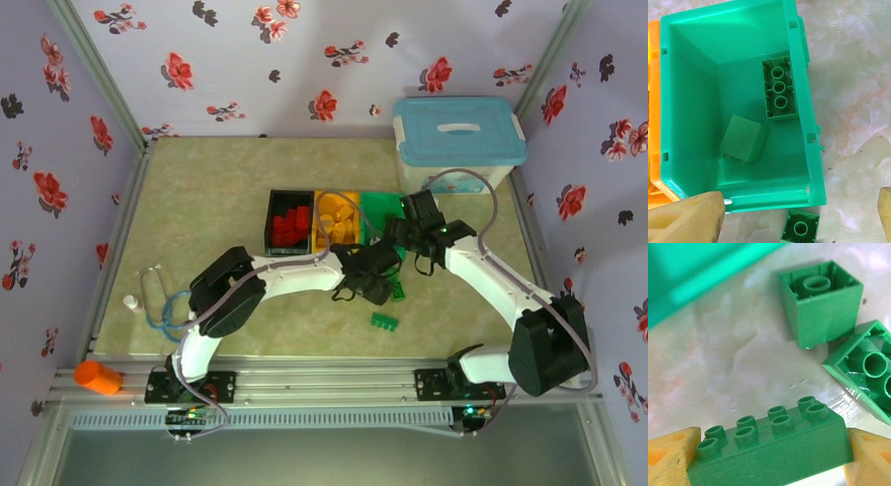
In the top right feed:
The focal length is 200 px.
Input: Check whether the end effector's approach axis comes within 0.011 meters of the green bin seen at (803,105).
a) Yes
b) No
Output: b
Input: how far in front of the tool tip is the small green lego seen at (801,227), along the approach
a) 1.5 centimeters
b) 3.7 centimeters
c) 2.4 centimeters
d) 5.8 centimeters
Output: d
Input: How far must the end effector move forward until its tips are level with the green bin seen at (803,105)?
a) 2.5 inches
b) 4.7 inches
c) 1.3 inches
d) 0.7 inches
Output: a
